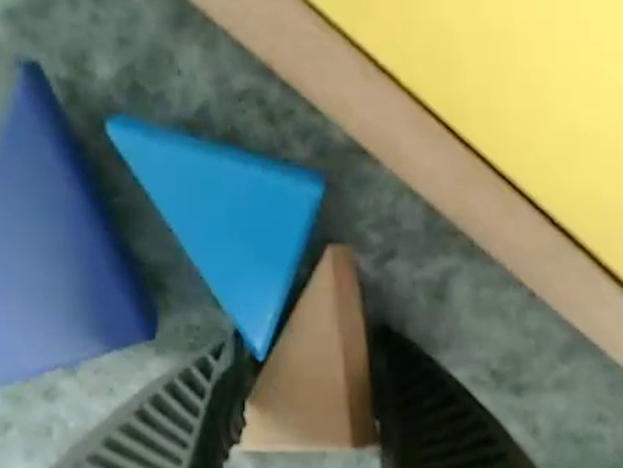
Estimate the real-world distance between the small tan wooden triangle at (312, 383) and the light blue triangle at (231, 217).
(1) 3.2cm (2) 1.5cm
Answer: 1
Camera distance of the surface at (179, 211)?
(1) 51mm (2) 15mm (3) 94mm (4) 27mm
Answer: 3
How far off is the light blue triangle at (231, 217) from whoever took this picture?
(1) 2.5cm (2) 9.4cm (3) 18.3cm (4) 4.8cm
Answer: 2
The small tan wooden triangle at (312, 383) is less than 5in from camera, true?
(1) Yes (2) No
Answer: 1
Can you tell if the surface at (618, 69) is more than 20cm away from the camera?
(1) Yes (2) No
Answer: 2
